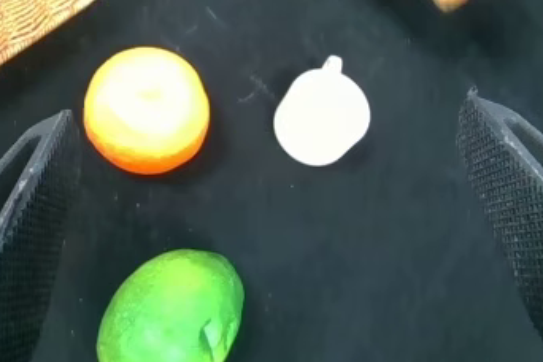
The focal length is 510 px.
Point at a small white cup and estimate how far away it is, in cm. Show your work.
Position in the image: (323, 115)
Opposite edges: (280, 144), (360, 89)
Size in the image = sqrt((360 - 280)**2 + (144 - 89)**2) = 97 px
Real size ~ 6.2 cm
Distance = focal length * real size / size in the image = 510 * 6.2 / 97 = 32.6 cm
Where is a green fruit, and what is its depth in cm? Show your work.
Position in the image: (170, 319)
Opposite edges: (101, 320), (233, 338)
Size in the image = sqrt((233 - 101)**2 + (338 - 320)**2) = 133 px
Real size ~ 6.4 cm
Distance = focal length * real size / size in the image = 510 * 6.4 / 133 = 24.5 cm
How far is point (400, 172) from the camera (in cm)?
35.9
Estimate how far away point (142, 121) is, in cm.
27.9
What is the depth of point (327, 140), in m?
0.324
